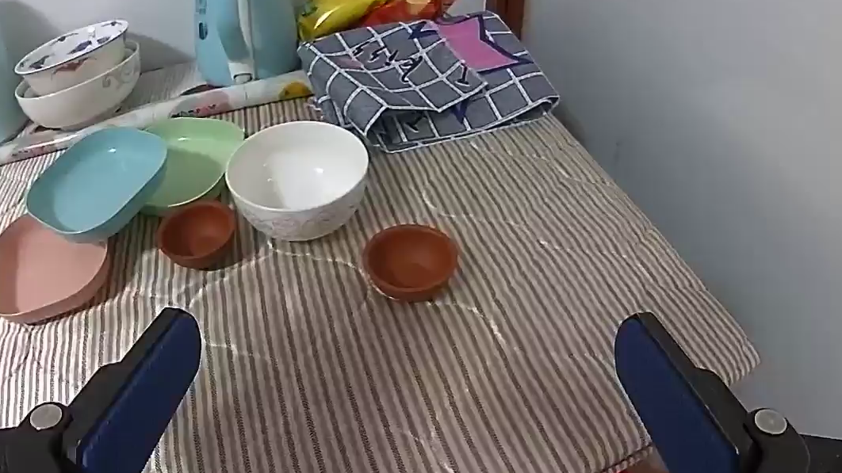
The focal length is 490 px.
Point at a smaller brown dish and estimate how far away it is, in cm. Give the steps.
Position in the image: (409, 261)
Edges: (364, 263), (457, 263)
Size in the image = 457 − 364 = 93 px
Physical size ≈ 7.1 cm
Depth = focal length × physical size ÷ size in the image = 490 × 7.1 ÷ 93 = 37.4 cm
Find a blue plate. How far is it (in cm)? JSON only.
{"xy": [105, 175], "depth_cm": 42.0}
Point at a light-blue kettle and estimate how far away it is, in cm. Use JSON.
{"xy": [246, 28], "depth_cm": 55.6}
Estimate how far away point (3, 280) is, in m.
0.340
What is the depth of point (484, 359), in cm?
32.6
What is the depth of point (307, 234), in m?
0.385
